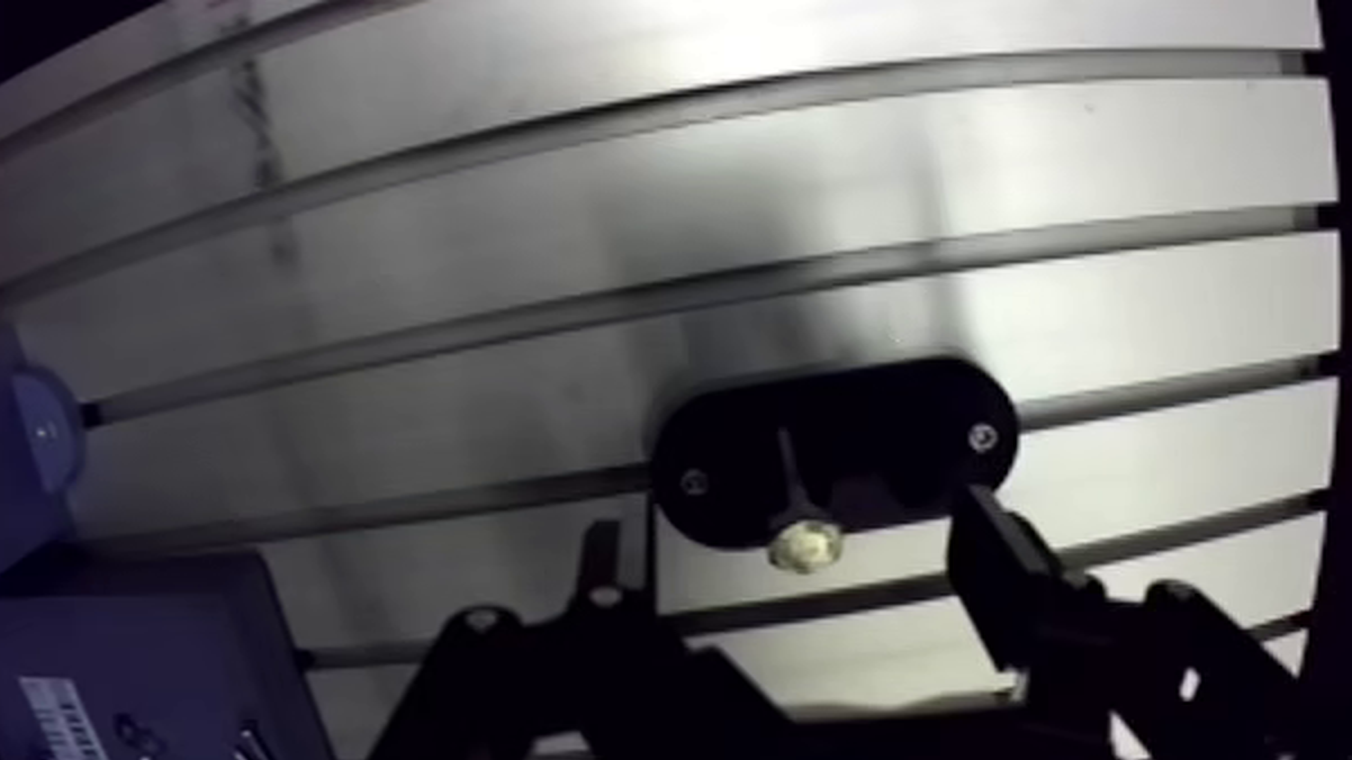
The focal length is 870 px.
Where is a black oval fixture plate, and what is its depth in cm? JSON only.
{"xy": [880, 423], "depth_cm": 23.1}
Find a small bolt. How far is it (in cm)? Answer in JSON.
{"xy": [984, 435], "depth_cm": 22.7}
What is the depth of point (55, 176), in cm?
22.8
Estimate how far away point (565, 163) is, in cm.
22.2
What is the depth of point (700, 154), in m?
0.219
